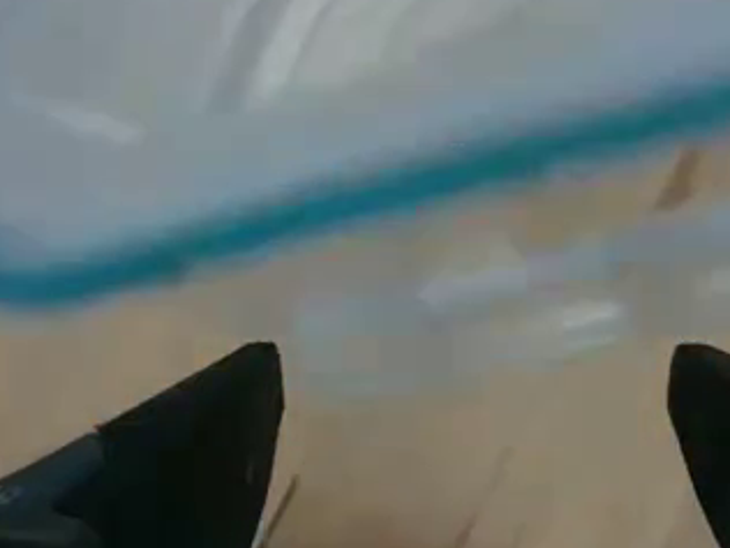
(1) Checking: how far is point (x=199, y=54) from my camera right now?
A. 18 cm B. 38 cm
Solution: A
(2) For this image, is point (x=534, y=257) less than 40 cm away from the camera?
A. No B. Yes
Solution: B
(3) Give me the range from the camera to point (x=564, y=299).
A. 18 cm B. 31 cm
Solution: A
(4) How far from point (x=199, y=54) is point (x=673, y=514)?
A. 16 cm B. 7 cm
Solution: A
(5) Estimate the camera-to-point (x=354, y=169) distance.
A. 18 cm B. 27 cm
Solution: A
